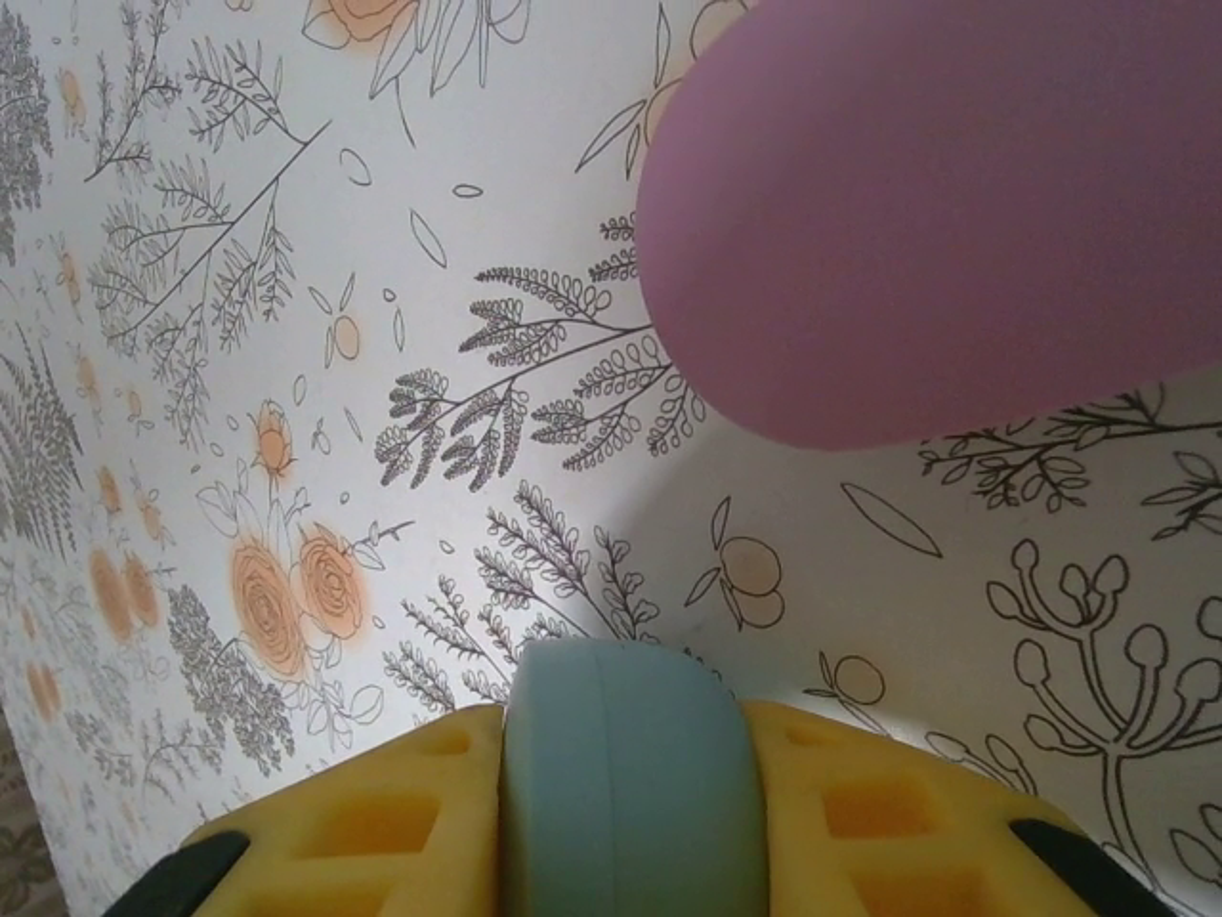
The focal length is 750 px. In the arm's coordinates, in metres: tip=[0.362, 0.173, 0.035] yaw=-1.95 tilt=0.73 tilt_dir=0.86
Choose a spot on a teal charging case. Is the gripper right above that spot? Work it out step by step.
Teal charging case: pixel (621, 765)
Where the gripper would land: (726, 668)
Gap right in the picture ≈ 0.011 m (measured parallel to the ground, though from here the point appears left of the landing spot)
Gap up in the picture ≈ 0.010 m (measured parallel to the ground, though from here the point appears below the landing spot)
Picture right, in the arm's axes = (cos(yaw), sin(yaw)) = (cos(-1.95), sin(-1.95)) = (-0.370, -0.929)
Picture up, in the arm's axes = (-sin(yaw), cos(yaw)) = (0.929, -0.370)
Move = gap right × picture right + gap up × picture up = 0.011 × (-0.370, -0.929) + 0.010 × (0.929, -0.370) = (0.005, -0.014) m
Target = tip + move = (0.362, 0.173) + (0.005, -0.014) = (0.367, 0.159) m
Length of the move = √(0.005² + (-0.014)²) = 0.015 m
Lined up (within 0.02 m)? 0.015 < 0.02, so yes
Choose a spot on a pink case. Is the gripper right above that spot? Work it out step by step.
Pink case: pixel (936, 211)
Where the gripper would land: (726, 668)
Gap right in the picture ≈ 0.034 m
Gap up in the picture ≈ 0.061 m
Picture right, in the arm's axes = (cos(yaw), sin(yaw)) = (cos(-1.95), sin(-1.95)) = (-0.370, -0.929)
Picture up, in the arm's axes = (-sin(yaw), cos(yaw)) = (0.929, -0.370)
Move = gap right × picture right + gap up × picture up = 0.034 × (-0.370, -0.929) + 0.061 × (0.929, -0.370) = (0.044, -0.054) m
Target = tip + move = (0.362, 0.173) + (0.044, -0.054) = (0.406, 0.119) m
Length of the move = √(0.044² + (-0.054)²) = 0.070 m
Lined up (within 0.02 m)? 0.070 ≥ 0.02, so no
